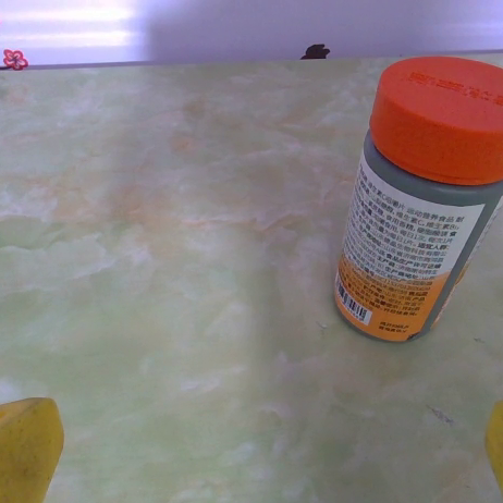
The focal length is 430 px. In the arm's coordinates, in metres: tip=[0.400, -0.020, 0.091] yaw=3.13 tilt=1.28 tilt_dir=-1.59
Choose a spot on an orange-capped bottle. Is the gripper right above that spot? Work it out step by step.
Orange-capped bottle: at (431, 207)
Where the gripper would land: (267, 497)
Error right in the picture ≈ 0.049 m
Error up in the picture ≈ 0.062 m
Picture right, in the arm's axes = (cos(yaw), sin(yaw)) = (cos(3.13), sin(3.13)) = (-1.000, 0.012)
Picture up, in the arm's axes = (-sin(yaw), cos(yaw)) = (-0.012, -1.000)
Move = error right · picture right + error up · picture up = 0.049 · (-1.000, 0.012) + 0.062 · (-0.012, -1.000) = (-0.050, -0.061) m
Goal = tip + move = (0.400, -0.020) + (-0.050, -0.061) = (0.350, -0.081) m
Distance to move = √((-0.050)² + (-0.061)²) = 0.079 m
Lined up (within 0.02 m)? 0.079 ≥ 0.02, so no
